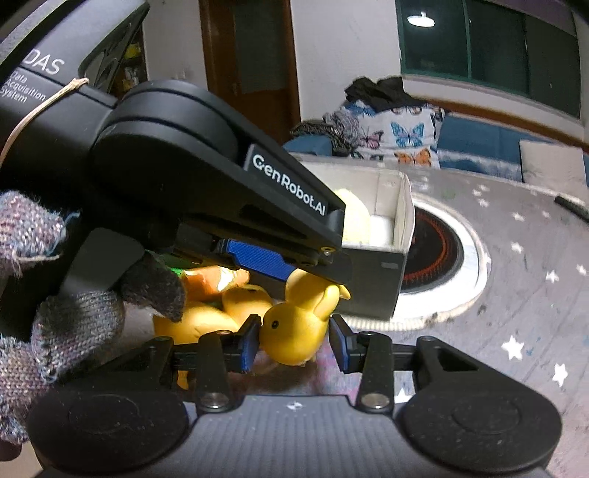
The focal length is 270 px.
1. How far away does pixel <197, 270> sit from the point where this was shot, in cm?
22.7 cm
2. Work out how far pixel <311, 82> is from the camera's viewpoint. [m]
1.790 m
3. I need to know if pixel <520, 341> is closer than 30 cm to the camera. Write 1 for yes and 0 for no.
1
